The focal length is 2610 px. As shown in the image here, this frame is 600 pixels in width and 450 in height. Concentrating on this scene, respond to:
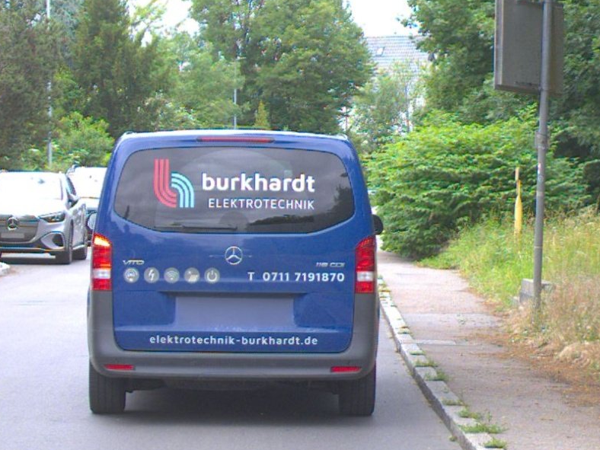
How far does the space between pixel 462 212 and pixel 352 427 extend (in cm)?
3093

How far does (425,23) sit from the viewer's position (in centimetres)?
6134

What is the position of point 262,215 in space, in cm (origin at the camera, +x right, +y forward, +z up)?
(-23, 1582, 6)

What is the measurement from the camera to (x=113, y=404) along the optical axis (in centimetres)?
1650

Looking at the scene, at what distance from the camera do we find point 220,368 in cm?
1574

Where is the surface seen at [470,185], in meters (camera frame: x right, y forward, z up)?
(3.10, 47.43, 0.71)

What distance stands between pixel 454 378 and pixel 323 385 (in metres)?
3.34

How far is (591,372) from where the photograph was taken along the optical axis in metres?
20.4

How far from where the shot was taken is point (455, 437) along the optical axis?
1591 cm

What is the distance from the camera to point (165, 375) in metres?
15.7

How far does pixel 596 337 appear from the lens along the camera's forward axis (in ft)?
73.0

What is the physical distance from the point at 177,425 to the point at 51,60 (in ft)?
155

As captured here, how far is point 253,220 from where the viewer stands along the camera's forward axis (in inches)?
621

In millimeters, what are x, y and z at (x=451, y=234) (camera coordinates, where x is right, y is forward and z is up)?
(2770, 47624, -165)

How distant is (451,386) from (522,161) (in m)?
29.3

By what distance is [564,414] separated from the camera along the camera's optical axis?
55.4 ft

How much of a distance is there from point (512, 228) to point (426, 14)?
1627 cm
